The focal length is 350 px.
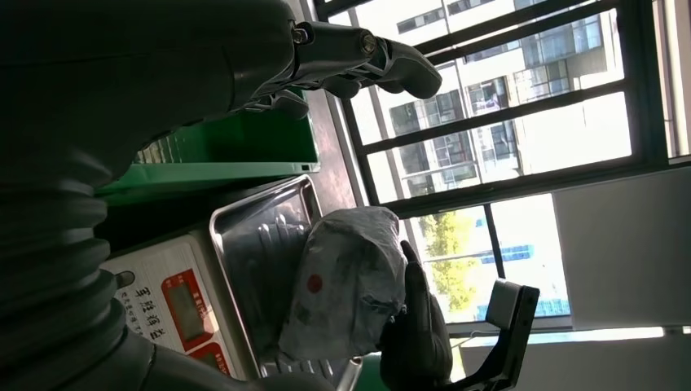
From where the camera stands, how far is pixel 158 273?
0.28 metres

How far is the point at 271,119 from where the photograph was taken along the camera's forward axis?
1.647 feet

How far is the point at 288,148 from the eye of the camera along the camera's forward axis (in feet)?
1.62
